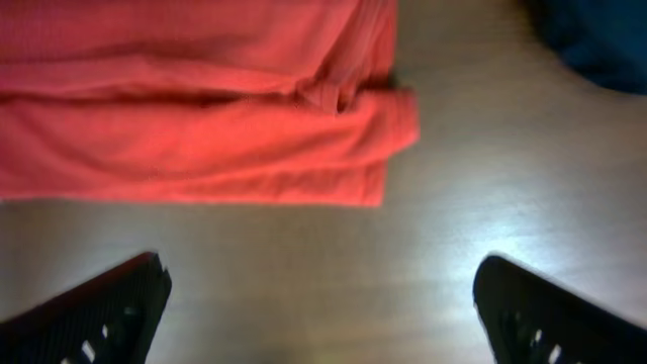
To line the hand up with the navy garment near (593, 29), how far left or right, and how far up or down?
162 mm right, then 73 mm up.

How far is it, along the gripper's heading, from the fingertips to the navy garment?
143 mm.

